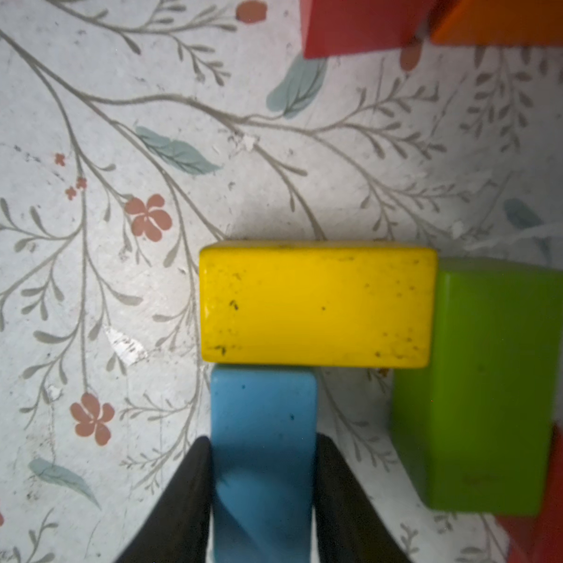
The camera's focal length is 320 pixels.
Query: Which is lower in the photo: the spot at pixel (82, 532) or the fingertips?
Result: the spot at pixel (82, 532)
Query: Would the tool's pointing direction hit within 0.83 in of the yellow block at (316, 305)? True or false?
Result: false
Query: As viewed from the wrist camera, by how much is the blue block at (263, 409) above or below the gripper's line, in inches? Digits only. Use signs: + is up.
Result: 0.8
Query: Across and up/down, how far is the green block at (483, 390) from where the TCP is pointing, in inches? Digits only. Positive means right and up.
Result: [2.1, 1.2]
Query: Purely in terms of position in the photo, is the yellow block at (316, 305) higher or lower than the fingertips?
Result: higher
